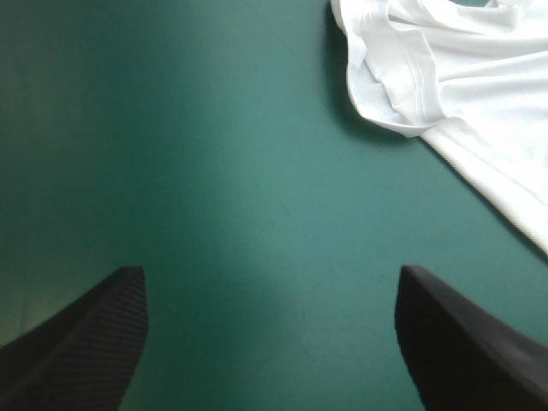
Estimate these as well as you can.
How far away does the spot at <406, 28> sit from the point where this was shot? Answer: approximately 39.7 cm
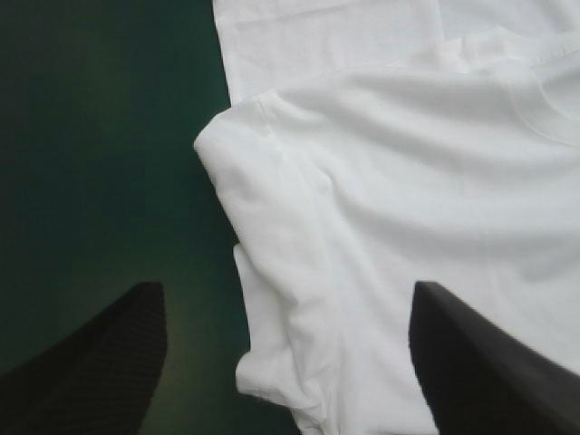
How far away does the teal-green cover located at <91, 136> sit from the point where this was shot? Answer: approximately 34.6 cm
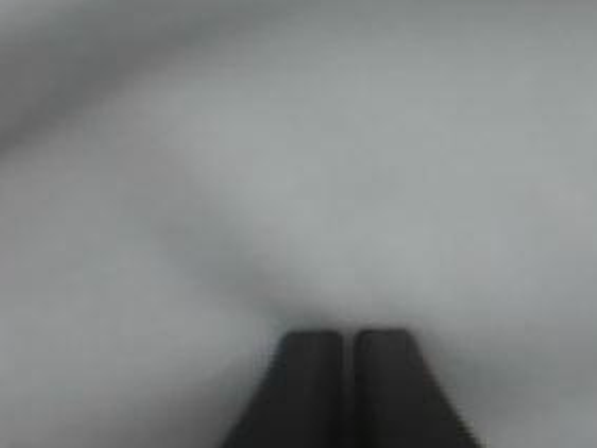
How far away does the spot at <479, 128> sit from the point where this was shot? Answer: approximately 12.4 cm
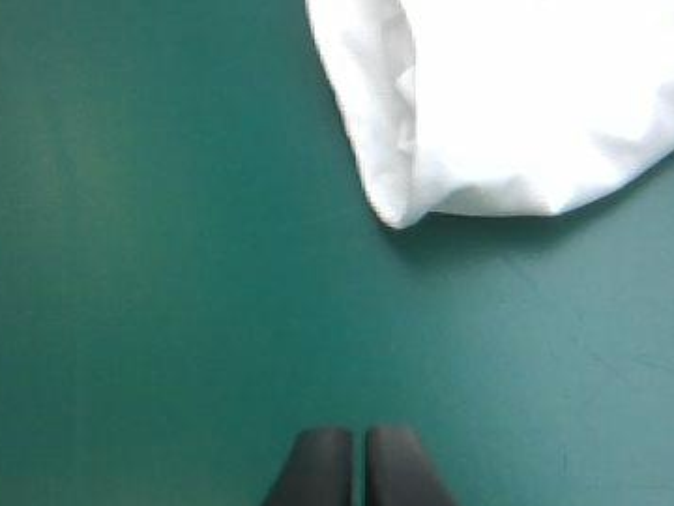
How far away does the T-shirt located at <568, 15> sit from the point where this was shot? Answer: approximately 42.1 cm
